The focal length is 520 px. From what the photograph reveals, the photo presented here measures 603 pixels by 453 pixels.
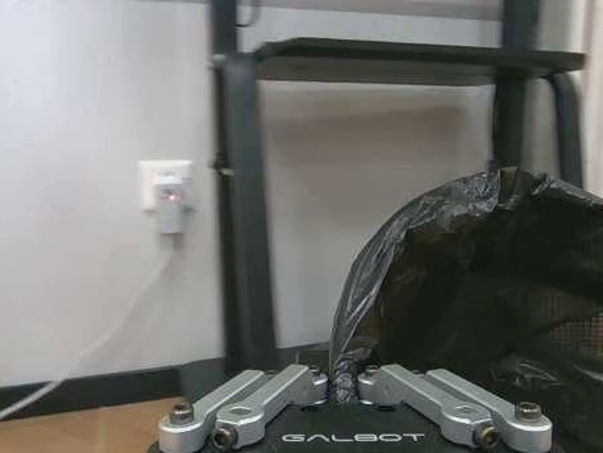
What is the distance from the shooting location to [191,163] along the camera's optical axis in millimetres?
898

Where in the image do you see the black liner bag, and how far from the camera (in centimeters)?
(466, 235), 22.6 centimeters

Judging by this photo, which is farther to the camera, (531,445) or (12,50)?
(12,50)

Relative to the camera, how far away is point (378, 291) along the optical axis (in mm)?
188

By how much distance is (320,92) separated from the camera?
3.089 ft

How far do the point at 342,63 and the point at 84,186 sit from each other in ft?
1.55

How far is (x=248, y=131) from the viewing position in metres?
0.65

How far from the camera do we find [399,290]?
0.21 metres

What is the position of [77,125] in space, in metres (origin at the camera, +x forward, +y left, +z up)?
(0.840, 0.361, 0.162)

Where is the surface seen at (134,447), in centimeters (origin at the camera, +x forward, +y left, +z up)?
(80.1, 26.1, -34.5)

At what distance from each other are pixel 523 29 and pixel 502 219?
798mm

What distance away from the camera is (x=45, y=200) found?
2.775 feet

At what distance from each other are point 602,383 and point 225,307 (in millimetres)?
632

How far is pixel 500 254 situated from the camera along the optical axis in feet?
0.83

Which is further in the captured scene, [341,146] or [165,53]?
[341,146]

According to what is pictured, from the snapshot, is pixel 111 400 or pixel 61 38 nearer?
pixel 61 38

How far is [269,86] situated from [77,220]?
39.7cm

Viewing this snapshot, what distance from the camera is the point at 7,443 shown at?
81.1cm
